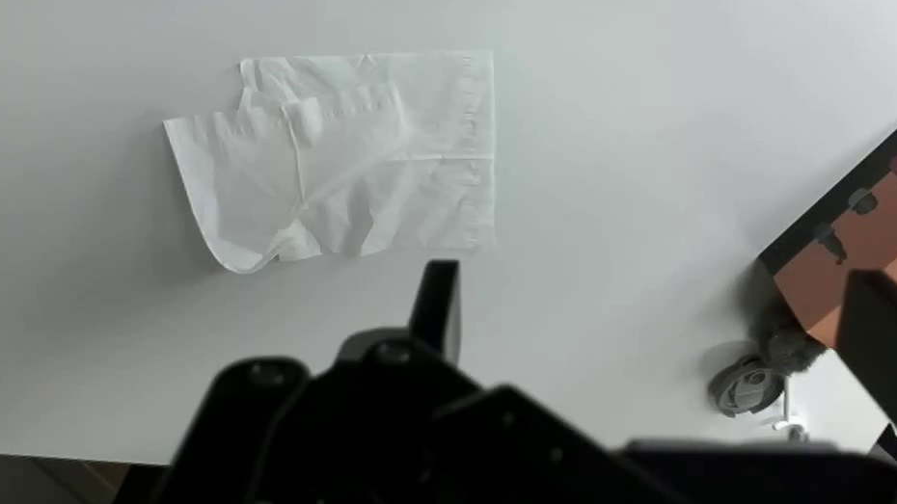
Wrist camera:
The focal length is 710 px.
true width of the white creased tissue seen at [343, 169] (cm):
28.2
